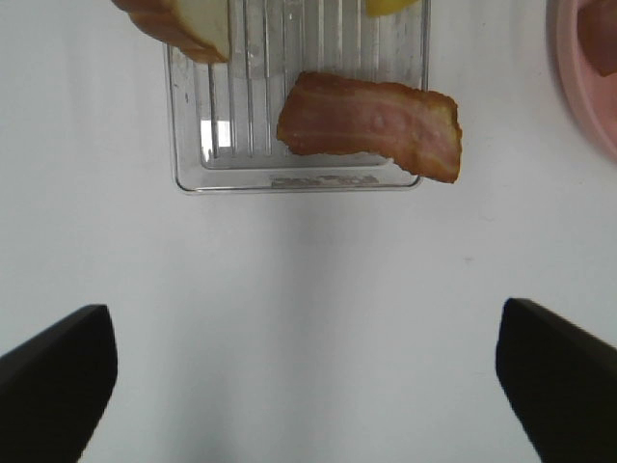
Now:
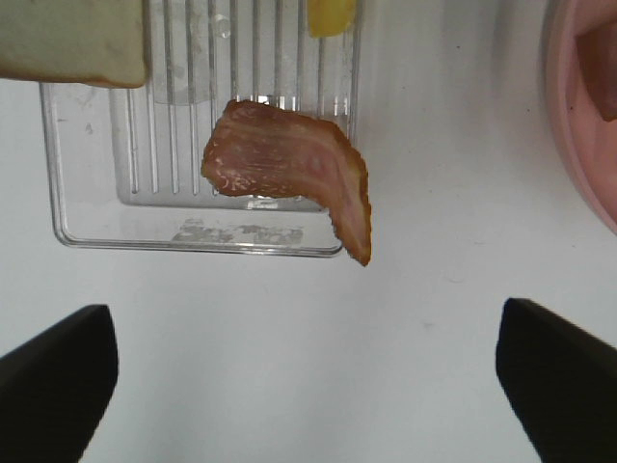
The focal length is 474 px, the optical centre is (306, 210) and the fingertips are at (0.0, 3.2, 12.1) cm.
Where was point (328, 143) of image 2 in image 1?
[392, 100]
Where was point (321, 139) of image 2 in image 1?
[385, 98]
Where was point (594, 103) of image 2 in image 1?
[591, 63]
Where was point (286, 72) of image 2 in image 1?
[347, 48]
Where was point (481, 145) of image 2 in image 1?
[505, 102]
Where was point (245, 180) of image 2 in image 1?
[316, 140]
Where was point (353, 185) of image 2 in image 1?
[438, 120]
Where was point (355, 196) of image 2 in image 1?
[442, 128]
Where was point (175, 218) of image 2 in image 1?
[258, 175]
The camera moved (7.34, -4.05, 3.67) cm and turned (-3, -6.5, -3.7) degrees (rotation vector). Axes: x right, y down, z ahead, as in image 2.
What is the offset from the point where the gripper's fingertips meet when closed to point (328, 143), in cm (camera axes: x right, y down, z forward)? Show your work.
Match in image 1: (392, 100)
Lens distortion: small
With the camera's turn undone = (392, 100) rotated by (3, 6.5, 3.7) degrees = (459, 78)
Disparity in x = 459 − 328 = 131 px
Pixels from centre = 459 − 306 = 153 px
Depth = (focal length × move right − pixels from centre × move ahead) ÷ disparity = (474 × 7.34 − 153 × 3.67) ÷ 131 = (3479.16 − 561.51) ÷ 131 = 2917.65 ÷ 131 = 22.3 cm
Right of the camera = (x − centre x) × depth ÷ focal length = (328 − 306) × 22.3 ÷ 474 = 1.0 cm
Down from the camera = (y − centre y) × depth ÷ focal length = (143 − 210) × 22.3 ÷ 474 = -3.2 cm
From the fingertips = (right, down, depth) − fingertips = (1.0, -3.2, 22.3) − (0.0, 3.2, 12.1) = (1.0, -6.4, 10.2) cm
Between the fingers? no
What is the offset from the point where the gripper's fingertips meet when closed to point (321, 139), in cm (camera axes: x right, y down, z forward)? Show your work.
Match in image 1: (385, 98)
Lens distortion: small
With the camera's turn undone = (385, 98) rotated by (3, 6.5, 3.7) degrees = (451, 75)
Disparity in x = 451 − 321 = 130 px
Pixels from centre = 451 − 306 = 145 px
Depth = (focal length × move right − pixels from centre × move ahead) ÷ disparity = (474 × 7.34 − 145 × 3.67) ÷ 130 = (3479.16 − 532.15) ÷ 130 = 2947.01 ÷ 130 = 22.7 cm
Right of the camera = (x − centre x) × depth ÷ focal length = (321 − 306) × 22.7 ÷ 474 = 0.7 cm
Down from the camera = (y − centre y) × depth ÷ focal length = (139 − 210) × 22.7 ÷ 474 = -3.4 cm
From the fingertips = (right, down, depth) − fingertips = (0.7, -3.4, 22.7) − (0.0, 3.2, 12.1) = (0.7, -6.6, 10.6) cm
Between the fingers? no
